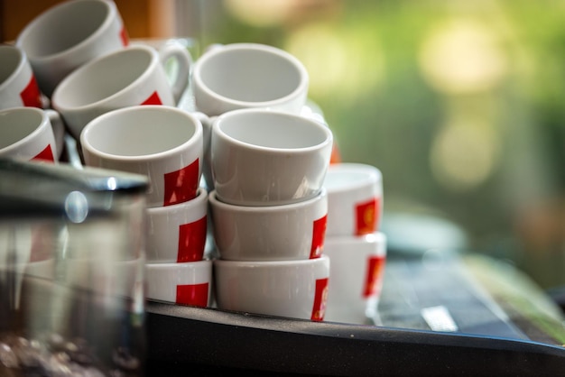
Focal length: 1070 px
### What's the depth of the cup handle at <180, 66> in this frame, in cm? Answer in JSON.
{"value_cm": 63.9}

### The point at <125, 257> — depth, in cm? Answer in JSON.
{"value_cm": 44.0}

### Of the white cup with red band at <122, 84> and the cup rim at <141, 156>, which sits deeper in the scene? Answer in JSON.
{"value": "white cup with red band"}

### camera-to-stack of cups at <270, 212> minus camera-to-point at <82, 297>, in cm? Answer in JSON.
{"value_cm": 10.9}

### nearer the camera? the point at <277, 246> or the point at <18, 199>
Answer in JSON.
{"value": "point at <18, 199>"}

